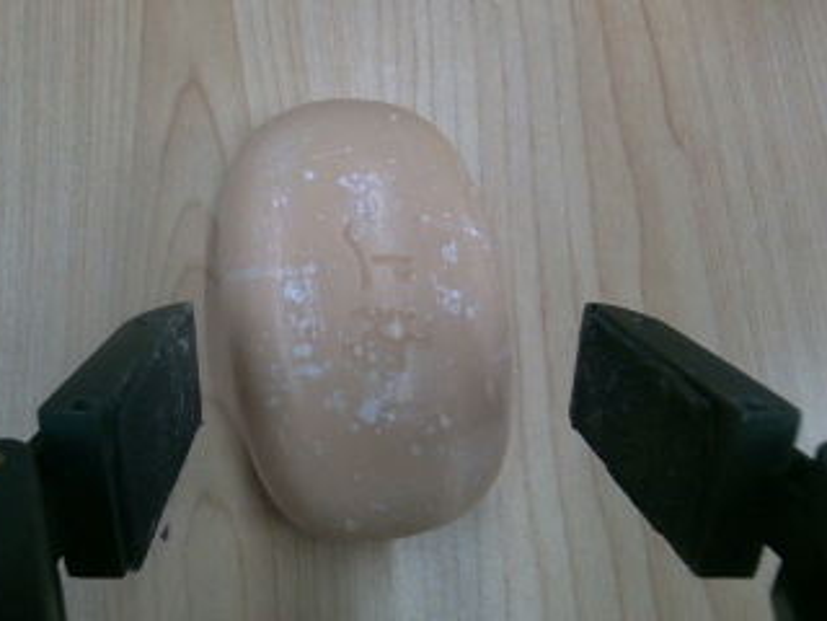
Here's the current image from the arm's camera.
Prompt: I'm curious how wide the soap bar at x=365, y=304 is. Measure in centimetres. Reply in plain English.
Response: The soap bar at x=365, y=304 is roughly 5.5 cm across.

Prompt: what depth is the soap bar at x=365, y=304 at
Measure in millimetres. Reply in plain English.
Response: The range from the camera to the soap bar at x=365, y=304 is 104 mm.

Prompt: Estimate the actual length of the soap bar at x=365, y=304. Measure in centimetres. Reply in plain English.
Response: The real-world length of the soap bar at x=365, y=304 comes to approximately 8.7 cm.

